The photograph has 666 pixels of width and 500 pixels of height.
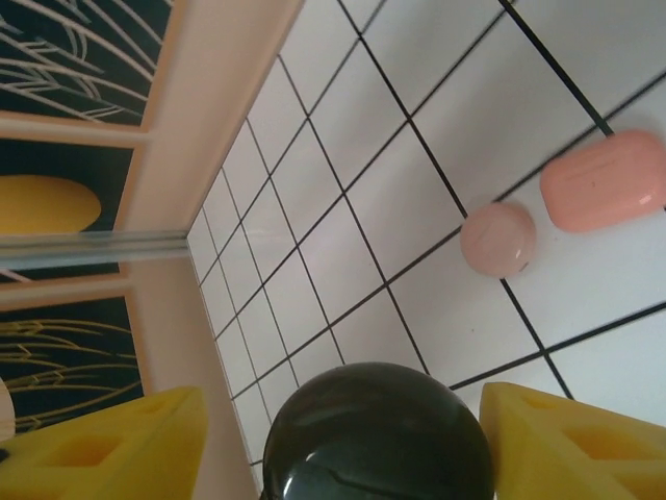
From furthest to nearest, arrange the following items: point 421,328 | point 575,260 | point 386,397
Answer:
point 421,328 > point 575,260 > point 386,397

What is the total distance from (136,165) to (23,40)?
0.22m

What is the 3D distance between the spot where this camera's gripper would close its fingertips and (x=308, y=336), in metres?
0.38

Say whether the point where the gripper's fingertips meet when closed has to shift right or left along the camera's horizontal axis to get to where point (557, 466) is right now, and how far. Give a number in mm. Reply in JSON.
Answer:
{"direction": "right", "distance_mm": 32}

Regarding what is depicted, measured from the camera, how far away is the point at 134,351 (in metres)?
0.67

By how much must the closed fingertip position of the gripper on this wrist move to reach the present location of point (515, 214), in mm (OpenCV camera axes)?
(113, -60, 164)

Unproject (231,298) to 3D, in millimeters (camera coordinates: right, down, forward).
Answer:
(-153, 67, 622)

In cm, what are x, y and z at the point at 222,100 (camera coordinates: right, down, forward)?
(-14.8, -20.6, 54.8)

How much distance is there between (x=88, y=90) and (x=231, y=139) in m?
0.18

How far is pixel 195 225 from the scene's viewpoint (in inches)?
28.09

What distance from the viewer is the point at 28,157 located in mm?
516

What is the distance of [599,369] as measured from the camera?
0.779ft

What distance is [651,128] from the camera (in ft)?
0.69

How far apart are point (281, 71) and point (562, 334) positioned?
0.39m

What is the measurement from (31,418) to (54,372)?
0.07 meters

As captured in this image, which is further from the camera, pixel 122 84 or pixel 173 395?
pixel 122 84

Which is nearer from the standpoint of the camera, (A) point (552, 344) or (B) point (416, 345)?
(A) point (552, 344)

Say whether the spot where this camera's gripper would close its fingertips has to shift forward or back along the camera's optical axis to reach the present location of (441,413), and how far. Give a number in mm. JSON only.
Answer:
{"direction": "back", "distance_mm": 17}

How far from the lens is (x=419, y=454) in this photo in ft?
0.23

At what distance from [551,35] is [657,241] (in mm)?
134

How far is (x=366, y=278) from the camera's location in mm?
386

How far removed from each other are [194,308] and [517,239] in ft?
2.10

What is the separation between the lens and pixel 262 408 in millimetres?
570

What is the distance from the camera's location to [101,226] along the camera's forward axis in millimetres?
697

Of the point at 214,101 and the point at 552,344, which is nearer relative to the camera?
the point at 552,344

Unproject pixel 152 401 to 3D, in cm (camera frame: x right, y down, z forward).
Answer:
(-3.6, 2.9, 8.1)

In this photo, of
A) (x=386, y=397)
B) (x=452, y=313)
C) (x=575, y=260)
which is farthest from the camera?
(x=452, y=313)
